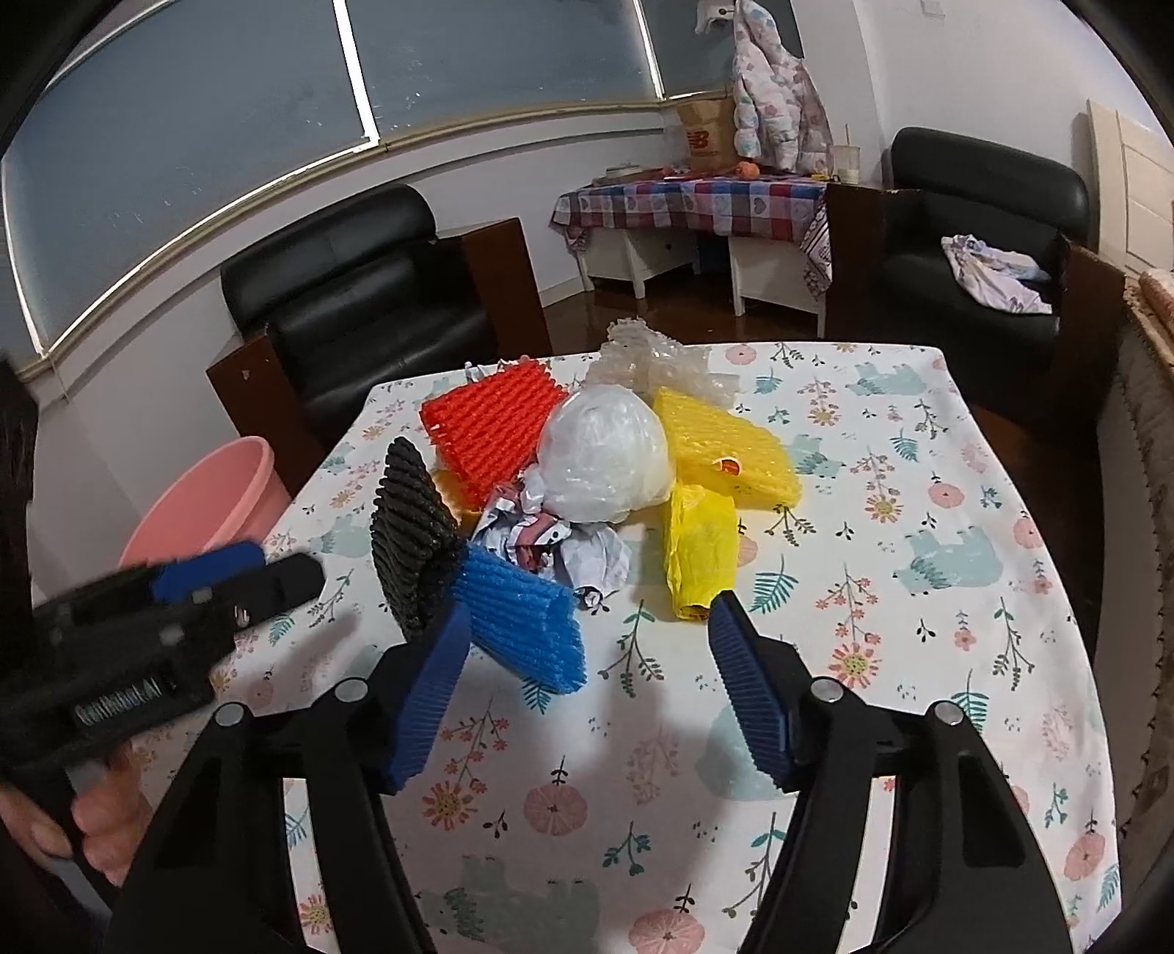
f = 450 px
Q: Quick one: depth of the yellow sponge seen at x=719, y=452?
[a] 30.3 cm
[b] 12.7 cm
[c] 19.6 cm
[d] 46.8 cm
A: c
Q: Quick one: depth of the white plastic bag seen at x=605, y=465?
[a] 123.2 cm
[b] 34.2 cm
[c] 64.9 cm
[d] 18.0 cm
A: d
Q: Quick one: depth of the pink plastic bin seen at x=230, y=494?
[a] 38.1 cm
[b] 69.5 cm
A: a
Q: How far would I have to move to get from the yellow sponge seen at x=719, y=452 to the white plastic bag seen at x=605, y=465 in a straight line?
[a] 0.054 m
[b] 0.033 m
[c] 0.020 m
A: a
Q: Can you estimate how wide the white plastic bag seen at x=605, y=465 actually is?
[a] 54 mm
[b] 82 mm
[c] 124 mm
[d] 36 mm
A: a
